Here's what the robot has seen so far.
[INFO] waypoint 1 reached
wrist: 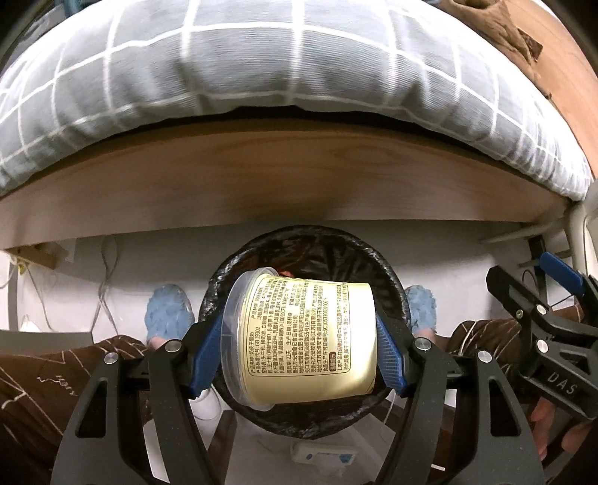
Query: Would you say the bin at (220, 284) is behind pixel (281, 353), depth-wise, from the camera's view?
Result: Yes
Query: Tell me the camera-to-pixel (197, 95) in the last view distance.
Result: 8.4 cm
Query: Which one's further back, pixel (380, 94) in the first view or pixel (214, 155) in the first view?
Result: Pixel (214, 155) in the first view
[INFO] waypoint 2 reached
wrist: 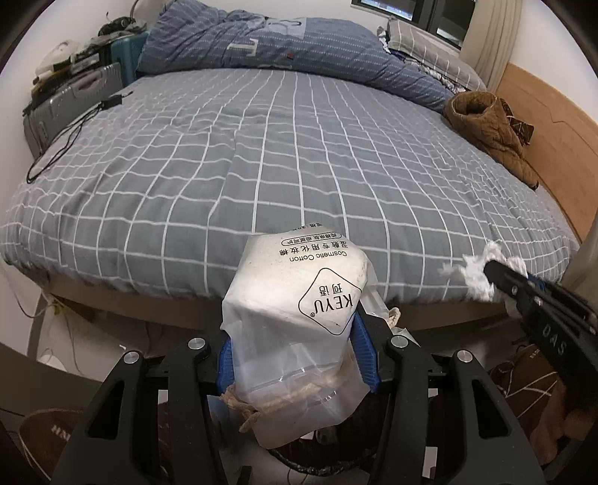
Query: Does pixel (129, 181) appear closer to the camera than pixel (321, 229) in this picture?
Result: No
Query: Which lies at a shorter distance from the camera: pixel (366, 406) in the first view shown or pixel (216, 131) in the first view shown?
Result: Pixel (216, 131) in the first view shown
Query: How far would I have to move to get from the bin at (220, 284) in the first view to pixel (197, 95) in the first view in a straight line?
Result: 21.8 cm
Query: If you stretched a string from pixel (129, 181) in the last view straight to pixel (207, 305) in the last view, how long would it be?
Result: 19.8 cm
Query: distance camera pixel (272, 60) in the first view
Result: 7.4 cm
